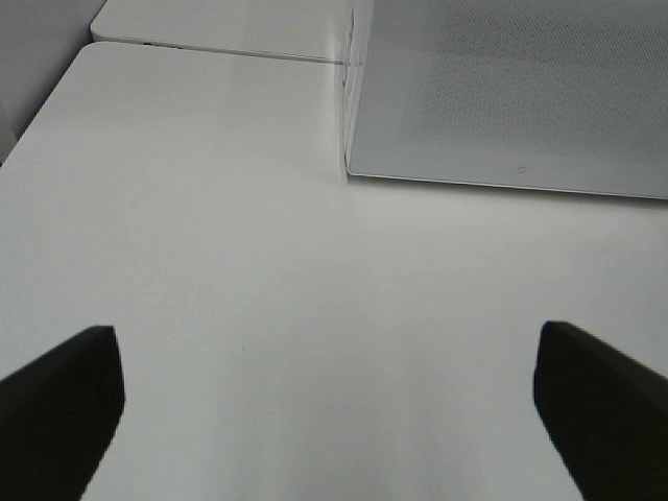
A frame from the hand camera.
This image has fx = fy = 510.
<question>Find which of pixel <496, 480> and the spot at <522, 94> lies farther from the camera.</question>
<answer>the spot at <522, 94></answer>
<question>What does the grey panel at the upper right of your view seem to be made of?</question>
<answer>Probably metal</answer>
<question>In this picture, how far from the camera is pixel <519, 230>?</question>
<answer>about 48.1 centimetres</answer>
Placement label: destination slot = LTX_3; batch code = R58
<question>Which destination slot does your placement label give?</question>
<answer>The label gives LTX_3 as the destination slot.</answer>
<question>whats closer to the camera pixel <91, 142> or pixel <635, 46></question>
<answer>pixel <635, 46></answer>
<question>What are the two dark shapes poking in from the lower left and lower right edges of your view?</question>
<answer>Probably your gripper's fingers</answer>
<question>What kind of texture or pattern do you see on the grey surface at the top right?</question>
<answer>It has a fine, speckled, mesh-like texture.</answer>
<question>For this image, determine the depth of pixel <171, 320>.</question>
<answer>about 39.4 centimetres</answer>
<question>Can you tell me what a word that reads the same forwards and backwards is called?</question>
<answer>A word that reads the same forwards and backwards is called a palindrome.</answer>
